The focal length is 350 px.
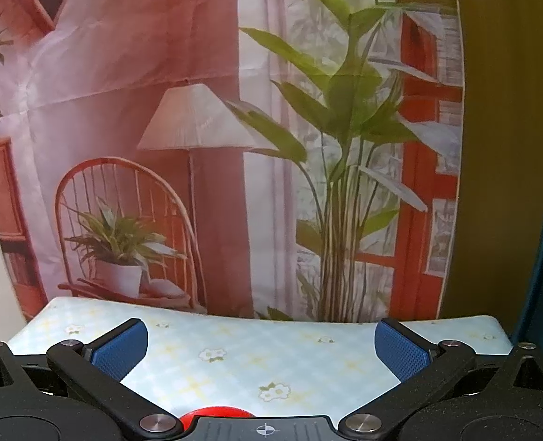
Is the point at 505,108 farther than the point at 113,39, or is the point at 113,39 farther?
the point at 113,39

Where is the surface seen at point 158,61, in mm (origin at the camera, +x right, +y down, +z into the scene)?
(-216, -309, 603)

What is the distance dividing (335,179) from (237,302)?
1.118ft

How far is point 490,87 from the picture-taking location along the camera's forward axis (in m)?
0.51

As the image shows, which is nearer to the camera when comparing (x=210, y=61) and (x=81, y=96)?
(x=210, y=61)

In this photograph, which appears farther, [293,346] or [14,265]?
[14,265]

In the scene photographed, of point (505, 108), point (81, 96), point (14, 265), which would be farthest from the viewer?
point (14, 265)

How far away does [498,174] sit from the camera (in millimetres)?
555

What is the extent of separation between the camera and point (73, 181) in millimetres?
734

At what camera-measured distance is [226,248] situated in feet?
2.31

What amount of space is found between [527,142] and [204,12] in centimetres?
66.0

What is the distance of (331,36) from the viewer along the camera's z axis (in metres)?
0.53

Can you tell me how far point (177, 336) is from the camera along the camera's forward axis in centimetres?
60.3

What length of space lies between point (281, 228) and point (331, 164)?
0.510 feet

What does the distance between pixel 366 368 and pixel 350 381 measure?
0.04 m

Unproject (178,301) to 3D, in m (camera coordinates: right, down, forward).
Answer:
(-0.214, 0.186, 0.775)

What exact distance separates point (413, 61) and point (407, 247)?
0.33 metres

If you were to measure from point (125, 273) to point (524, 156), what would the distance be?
91.3cm

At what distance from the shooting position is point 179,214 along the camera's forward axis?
0.70 meters

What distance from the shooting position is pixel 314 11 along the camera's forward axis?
521 mm

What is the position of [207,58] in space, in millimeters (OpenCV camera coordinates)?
(-114, -297, 583)

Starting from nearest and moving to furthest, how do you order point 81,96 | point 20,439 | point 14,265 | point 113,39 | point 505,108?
point 20,439
point 505,108
point 113,39
point 81,96
point 14,265

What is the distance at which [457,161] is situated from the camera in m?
0.55
